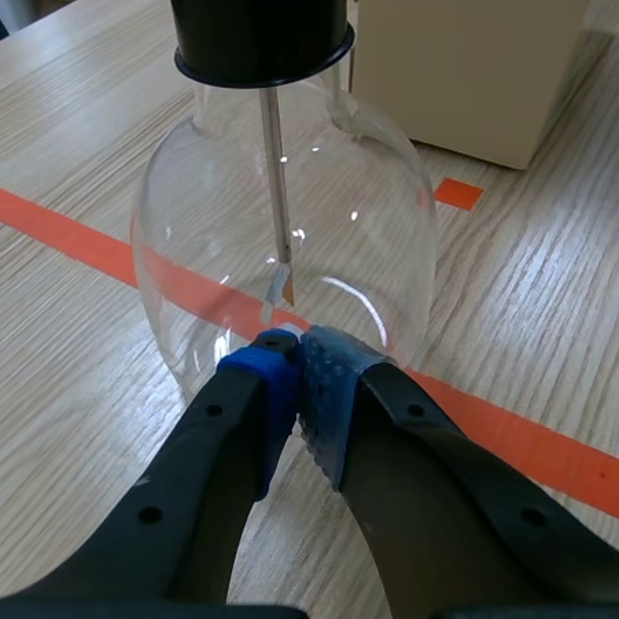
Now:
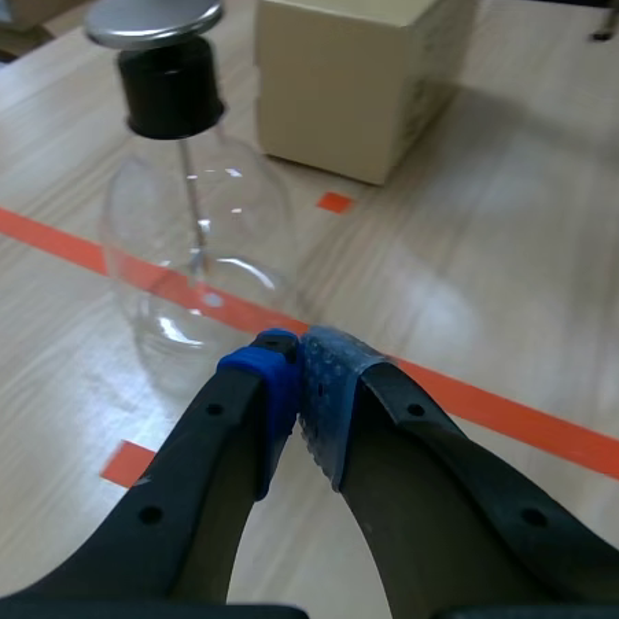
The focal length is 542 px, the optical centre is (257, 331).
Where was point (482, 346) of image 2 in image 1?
out of view
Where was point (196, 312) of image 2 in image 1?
hidden
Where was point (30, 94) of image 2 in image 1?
[62, 52]
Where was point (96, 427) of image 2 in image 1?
hidden
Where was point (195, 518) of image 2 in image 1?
on the gripper
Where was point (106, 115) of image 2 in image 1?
[151, 77]
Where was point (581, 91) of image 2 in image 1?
out of view
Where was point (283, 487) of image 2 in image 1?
out of view
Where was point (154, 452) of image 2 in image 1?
hidden
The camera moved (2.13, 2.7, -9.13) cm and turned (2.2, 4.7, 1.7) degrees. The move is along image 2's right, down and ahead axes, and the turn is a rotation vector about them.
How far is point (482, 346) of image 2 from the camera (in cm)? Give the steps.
In image 1: out of view, so can't triangulate
Estimated depth ~ 27.4 cm
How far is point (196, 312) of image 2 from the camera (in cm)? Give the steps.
In image 1: hidden, so can't triangulate
Estimated depth ~ 25.0 cm
